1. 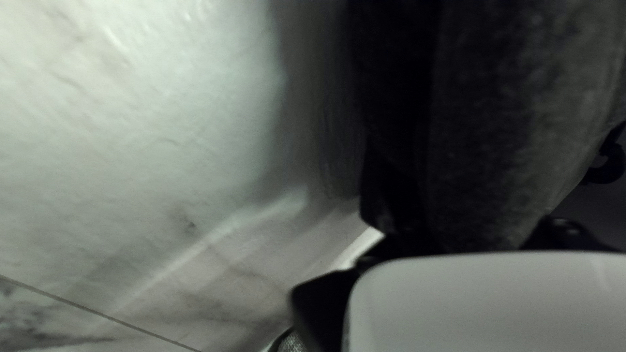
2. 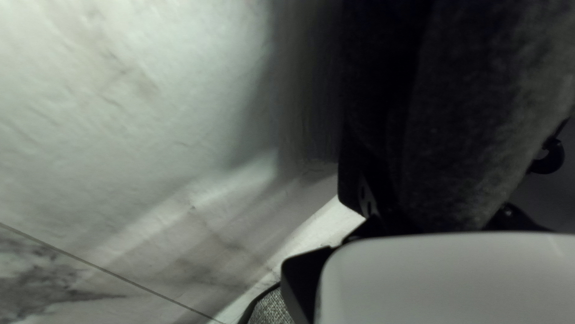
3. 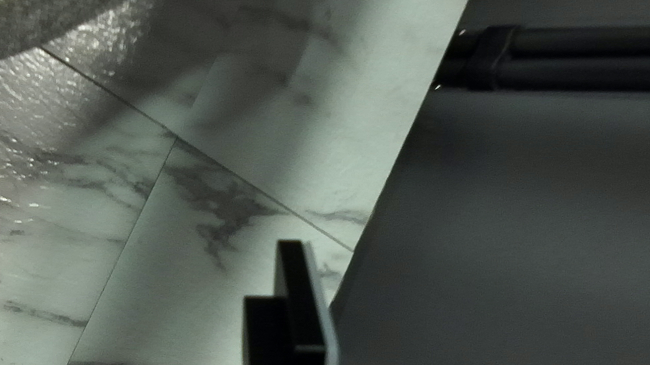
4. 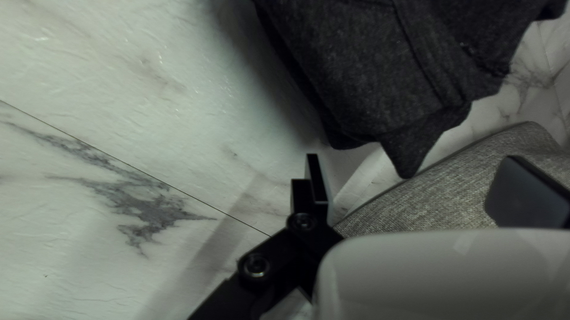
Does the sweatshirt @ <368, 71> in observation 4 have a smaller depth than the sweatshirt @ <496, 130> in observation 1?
no
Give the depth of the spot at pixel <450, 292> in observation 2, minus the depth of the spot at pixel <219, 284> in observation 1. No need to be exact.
-78 millimetres
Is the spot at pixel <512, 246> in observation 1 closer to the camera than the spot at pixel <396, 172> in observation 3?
yes
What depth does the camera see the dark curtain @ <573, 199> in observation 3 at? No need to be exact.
423 millimetres
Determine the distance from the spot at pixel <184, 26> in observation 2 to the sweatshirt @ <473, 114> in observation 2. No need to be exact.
78 millimetres
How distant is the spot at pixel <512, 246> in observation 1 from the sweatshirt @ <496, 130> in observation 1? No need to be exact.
38 millimetres
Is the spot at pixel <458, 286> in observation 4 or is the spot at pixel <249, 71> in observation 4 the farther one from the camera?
the spot at pixel <249, 71> in observation 4
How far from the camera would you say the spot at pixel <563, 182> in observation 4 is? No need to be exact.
253 millimetres
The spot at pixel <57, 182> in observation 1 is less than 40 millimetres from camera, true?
no
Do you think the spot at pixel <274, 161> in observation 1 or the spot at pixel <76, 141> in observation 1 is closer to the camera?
the spot at pixel <76, 141> in observation 1
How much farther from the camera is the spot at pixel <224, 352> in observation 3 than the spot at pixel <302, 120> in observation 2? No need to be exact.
248 millimetres
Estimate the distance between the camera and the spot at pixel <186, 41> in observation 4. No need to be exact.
173 millimetres
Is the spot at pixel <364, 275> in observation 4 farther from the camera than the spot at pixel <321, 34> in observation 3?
no
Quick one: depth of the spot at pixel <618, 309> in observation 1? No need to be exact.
65 millimetres
